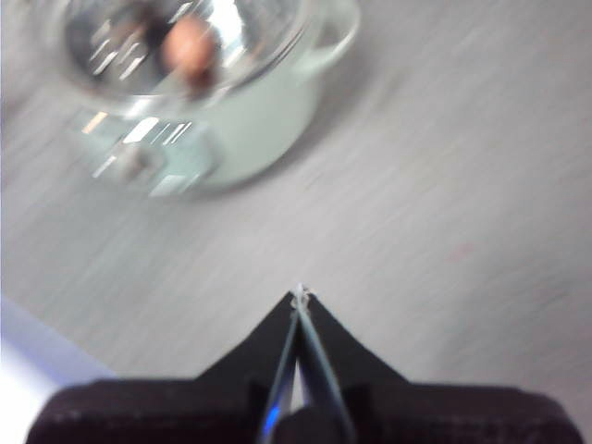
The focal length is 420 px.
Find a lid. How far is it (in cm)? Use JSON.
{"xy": [105, 42], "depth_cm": 39.4}
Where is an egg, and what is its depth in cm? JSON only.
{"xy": [188, 45], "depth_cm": 40.8}
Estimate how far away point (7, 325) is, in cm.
37.8
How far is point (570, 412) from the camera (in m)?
0.334
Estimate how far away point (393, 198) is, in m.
0.420
